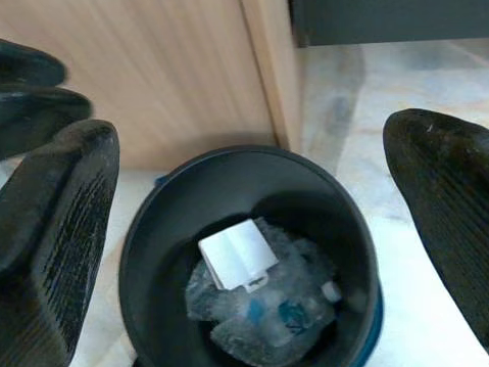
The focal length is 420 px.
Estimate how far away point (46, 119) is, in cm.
14.1
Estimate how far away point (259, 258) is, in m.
0.627
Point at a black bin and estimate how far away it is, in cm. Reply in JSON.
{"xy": [146, 296], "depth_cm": 48.9}
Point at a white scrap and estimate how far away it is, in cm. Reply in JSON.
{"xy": [237, 258], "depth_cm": 61.4}
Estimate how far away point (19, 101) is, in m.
0.130
